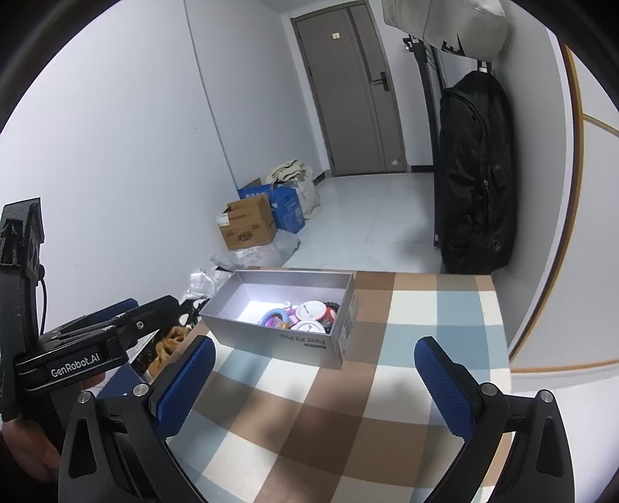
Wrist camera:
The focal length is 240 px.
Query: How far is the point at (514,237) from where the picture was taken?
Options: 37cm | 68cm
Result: 37cm
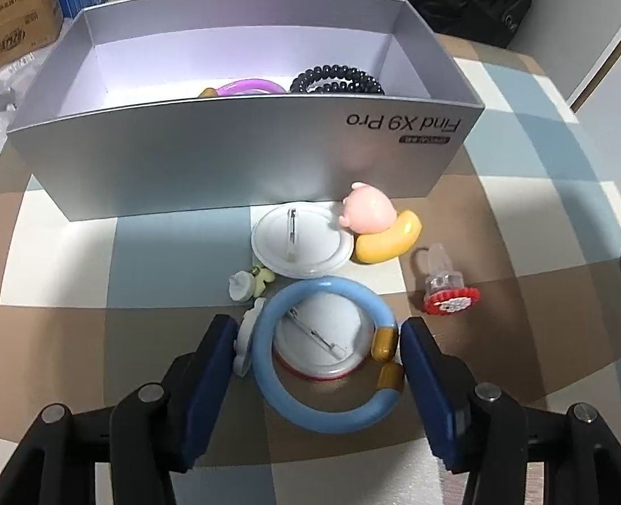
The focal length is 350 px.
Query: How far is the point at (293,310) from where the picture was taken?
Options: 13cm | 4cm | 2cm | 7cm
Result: 13cm
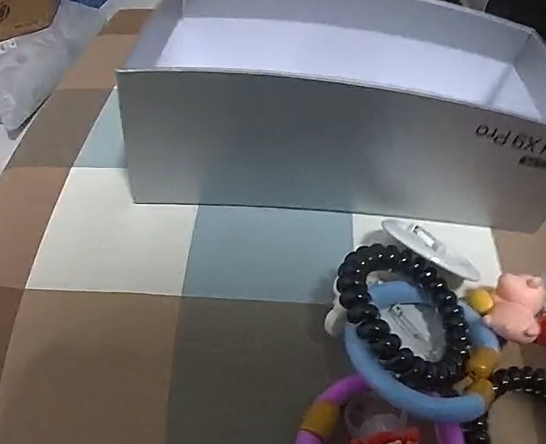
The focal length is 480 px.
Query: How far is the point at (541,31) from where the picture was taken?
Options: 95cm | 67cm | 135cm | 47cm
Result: 47cm
